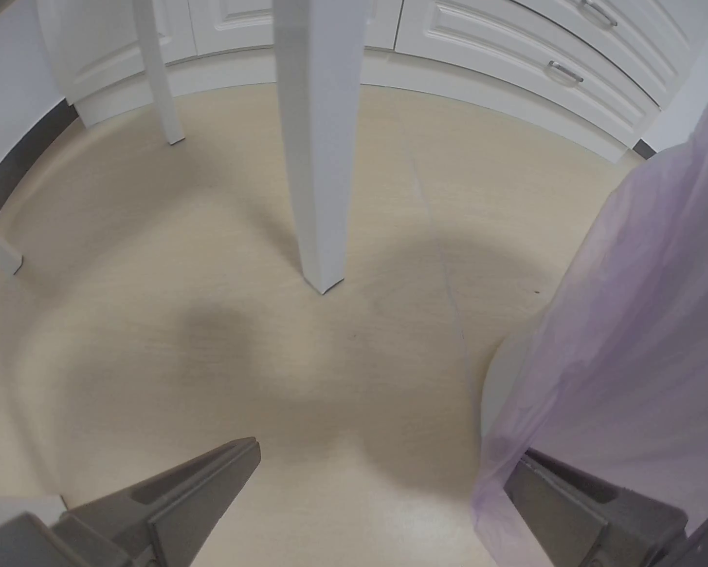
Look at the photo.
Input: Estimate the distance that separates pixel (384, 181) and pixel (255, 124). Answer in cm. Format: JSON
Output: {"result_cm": 24.6}
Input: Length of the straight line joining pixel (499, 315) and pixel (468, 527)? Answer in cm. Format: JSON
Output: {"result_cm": 18.1}
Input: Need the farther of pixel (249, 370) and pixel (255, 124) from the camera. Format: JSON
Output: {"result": "pixel (255, 124)"}
